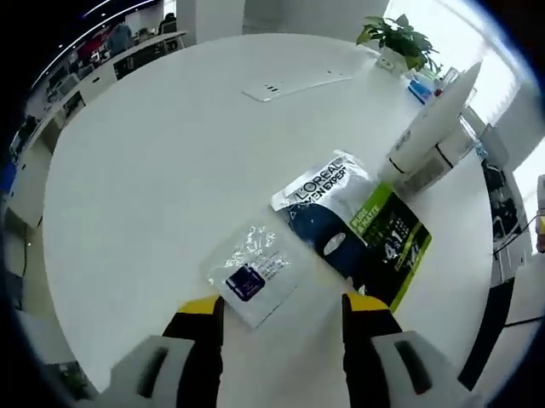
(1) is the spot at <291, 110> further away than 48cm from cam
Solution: no
